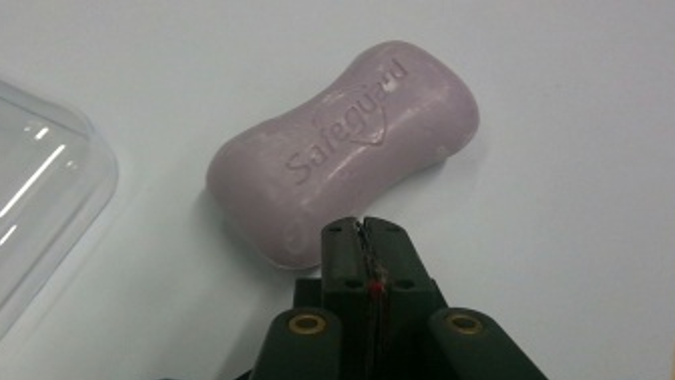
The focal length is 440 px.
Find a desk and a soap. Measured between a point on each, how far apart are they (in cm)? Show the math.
Desk: at (557, 181), depth ~ 16.4 cm
Soap: at (346, 151), depth ~ 13.0 cm
Offset in the image plane ~ 8.2 cm
Depth offset = 16.4 - 13.0 = 3.4 cm
Distance = sqrt(offset in the image plane**2 + depth offset**2) = sqrt(8.2**2 + 3.4**2) = 8.9 cm
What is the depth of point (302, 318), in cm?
7.6
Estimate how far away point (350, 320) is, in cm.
8.0
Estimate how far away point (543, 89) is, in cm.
18.2
